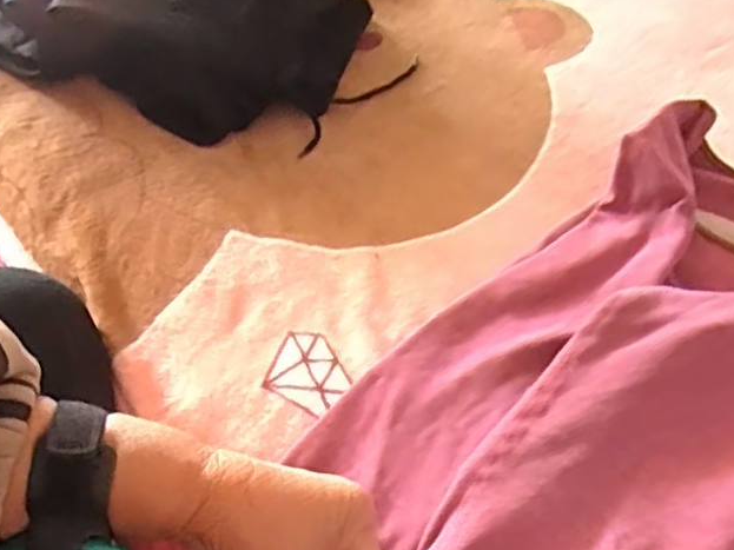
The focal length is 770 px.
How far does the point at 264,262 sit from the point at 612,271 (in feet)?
0.777

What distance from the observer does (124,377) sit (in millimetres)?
499

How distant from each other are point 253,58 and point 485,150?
0.212m

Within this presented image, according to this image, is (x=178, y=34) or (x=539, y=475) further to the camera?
(x=178, y=34)

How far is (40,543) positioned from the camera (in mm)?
321

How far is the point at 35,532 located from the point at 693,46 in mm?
731

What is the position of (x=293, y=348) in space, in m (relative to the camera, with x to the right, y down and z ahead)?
(-0.049, 0.048, 0.500)

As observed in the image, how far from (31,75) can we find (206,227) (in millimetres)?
249

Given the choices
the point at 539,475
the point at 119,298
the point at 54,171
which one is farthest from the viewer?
the point at 54,171

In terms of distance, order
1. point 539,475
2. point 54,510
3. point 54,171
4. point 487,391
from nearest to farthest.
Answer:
point 54,510 < point 539,475 < point 487,391 < point 54,171

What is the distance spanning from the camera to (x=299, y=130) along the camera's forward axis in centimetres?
67.5

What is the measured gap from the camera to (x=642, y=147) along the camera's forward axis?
587mm

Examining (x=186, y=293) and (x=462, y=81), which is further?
(x=462, y=81)

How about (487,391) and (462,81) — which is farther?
(462,81)

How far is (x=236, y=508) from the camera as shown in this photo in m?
0.327

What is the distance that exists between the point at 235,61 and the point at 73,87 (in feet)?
0.479

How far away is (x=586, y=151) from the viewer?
2.203ft

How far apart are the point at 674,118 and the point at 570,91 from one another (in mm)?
140

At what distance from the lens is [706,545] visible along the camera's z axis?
390 mm

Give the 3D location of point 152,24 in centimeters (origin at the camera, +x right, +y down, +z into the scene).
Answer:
(-18.2, -20.9, 65.0)

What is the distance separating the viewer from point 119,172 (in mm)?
608

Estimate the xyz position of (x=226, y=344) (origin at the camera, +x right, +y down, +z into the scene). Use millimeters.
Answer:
(-94, 46, 500)

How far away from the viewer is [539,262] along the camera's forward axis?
0.545m
